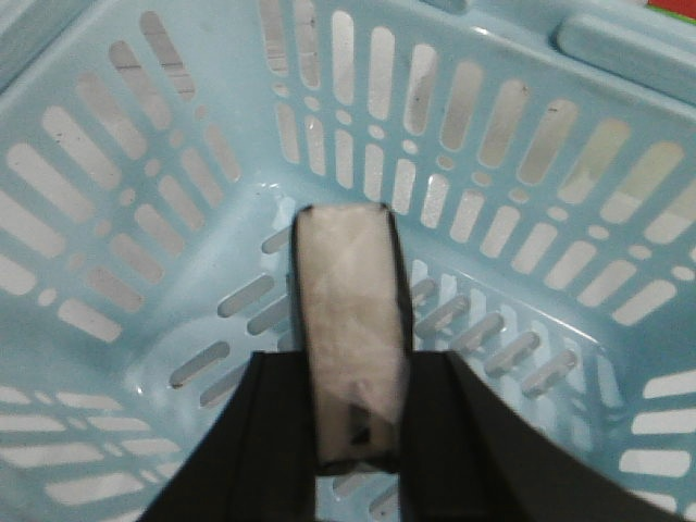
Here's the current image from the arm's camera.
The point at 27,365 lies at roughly twenty-three centimetres from the camera.
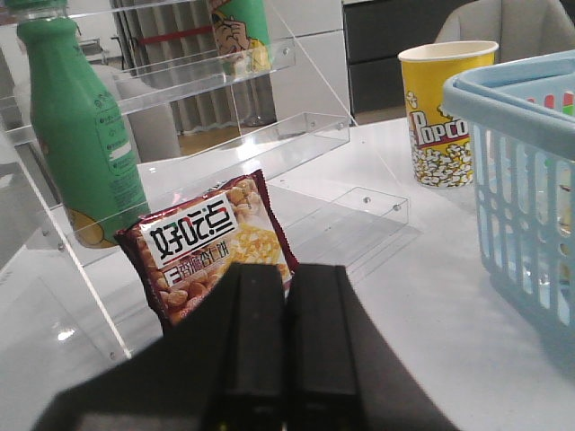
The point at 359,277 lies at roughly forty-five centimetres from the camera.
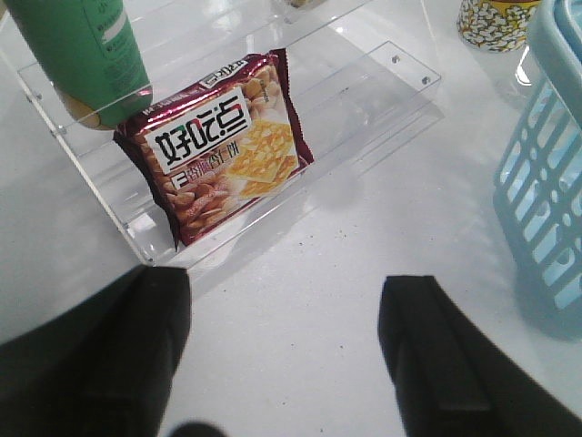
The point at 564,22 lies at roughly twenty-seven centimetres from the camera.
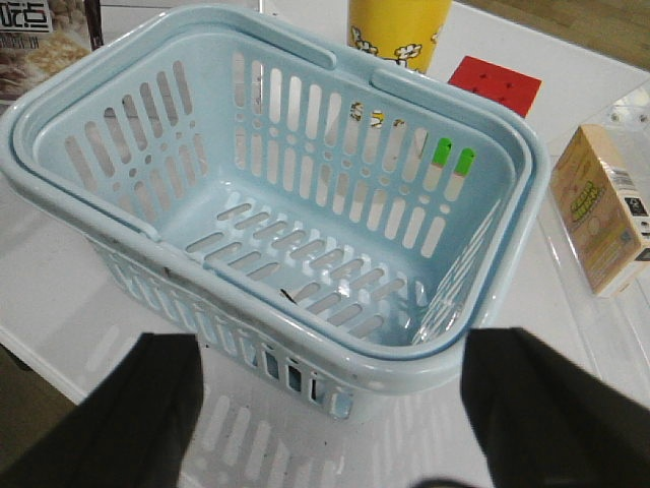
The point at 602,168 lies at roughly forty-eight centimetres from the camera.
